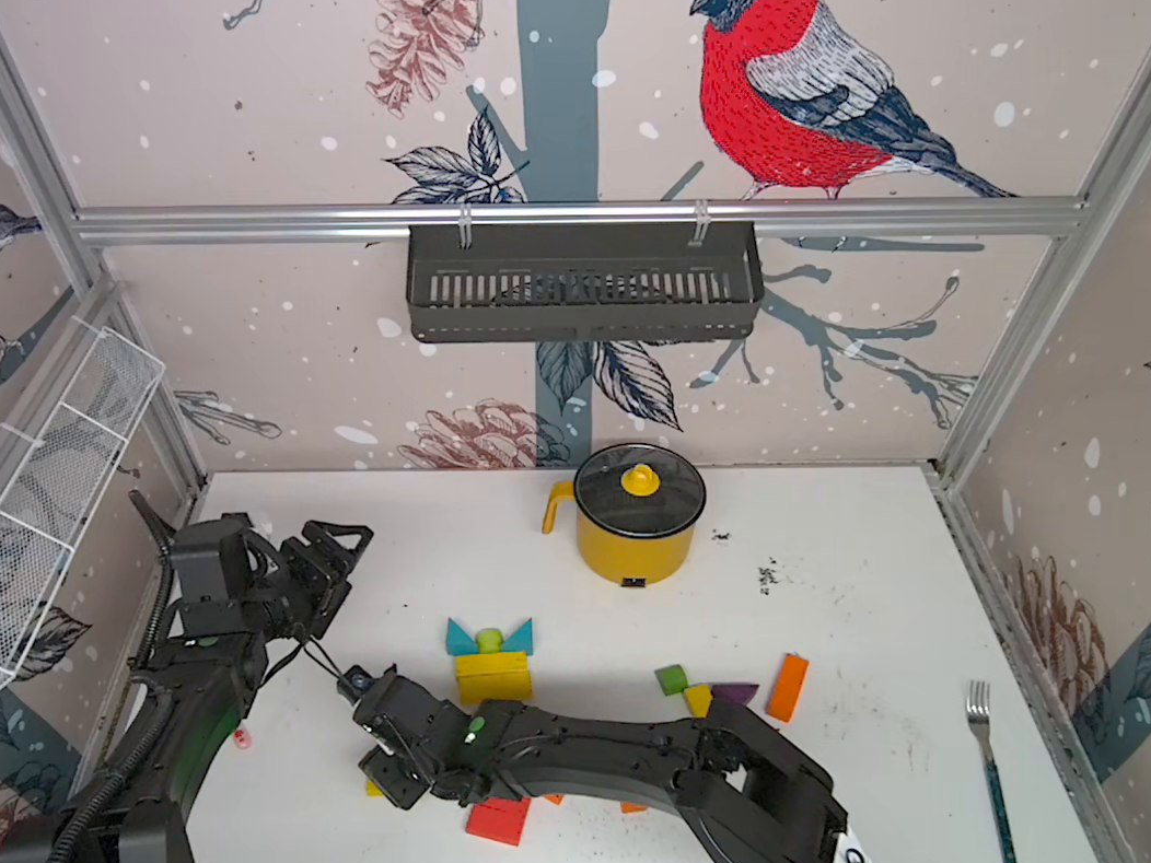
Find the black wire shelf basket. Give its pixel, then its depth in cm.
(529, 281), 107.5 cm
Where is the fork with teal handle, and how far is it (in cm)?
(978, 692), 96.2 cm
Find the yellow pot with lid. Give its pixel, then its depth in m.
(640, 504), 1.101 m
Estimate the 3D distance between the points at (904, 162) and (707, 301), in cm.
27.5
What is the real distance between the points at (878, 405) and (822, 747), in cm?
53.5
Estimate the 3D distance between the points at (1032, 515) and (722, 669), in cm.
50.0
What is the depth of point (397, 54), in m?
0.841
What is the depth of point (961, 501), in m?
1.250
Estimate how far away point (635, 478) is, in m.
1.028
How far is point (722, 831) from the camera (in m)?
0.526
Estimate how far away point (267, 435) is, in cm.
122.5
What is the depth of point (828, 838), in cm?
59.4
